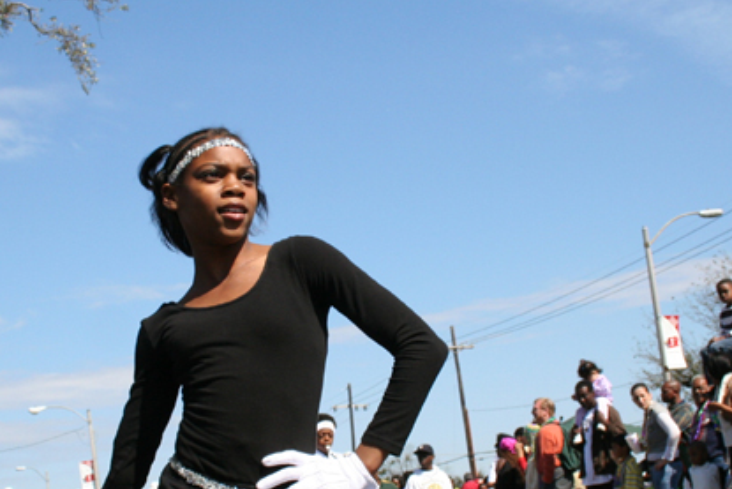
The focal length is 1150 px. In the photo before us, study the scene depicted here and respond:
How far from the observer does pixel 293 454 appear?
270 cm

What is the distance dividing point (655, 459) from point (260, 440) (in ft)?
32.5

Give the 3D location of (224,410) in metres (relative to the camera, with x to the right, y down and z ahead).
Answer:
(-0.34, 0.40, 2.77)

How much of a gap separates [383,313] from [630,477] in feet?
32.3

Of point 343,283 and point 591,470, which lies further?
point 591,470

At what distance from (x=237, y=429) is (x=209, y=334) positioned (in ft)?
0.82

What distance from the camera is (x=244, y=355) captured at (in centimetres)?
280

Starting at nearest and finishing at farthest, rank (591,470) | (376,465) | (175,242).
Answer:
(376,465), (175,242), (591,470)

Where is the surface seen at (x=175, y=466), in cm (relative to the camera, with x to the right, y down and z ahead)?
(-47, 55, 283)

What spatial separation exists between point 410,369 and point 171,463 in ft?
2.11

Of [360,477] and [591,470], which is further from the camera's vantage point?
[591,470]

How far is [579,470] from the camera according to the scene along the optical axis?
46.1 feet

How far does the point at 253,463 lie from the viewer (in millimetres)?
2727

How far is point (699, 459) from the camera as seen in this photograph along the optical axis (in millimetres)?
10886

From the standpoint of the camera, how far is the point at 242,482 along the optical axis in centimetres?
271

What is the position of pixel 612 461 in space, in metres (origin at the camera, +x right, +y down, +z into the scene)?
(2.63, 2.32, 12.31)

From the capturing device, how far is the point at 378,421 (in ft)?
9.12

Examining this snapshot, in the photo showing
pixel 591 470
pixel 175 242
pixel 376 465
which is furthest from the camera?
pixel 591 470

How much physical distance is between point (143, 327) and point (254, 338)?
15.0 inches

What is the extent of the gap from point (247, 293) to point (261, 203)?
1.85ft

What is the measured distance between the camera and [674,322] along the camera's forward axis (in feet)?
84.7

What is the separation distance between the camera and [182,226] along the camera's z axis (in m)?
3.26
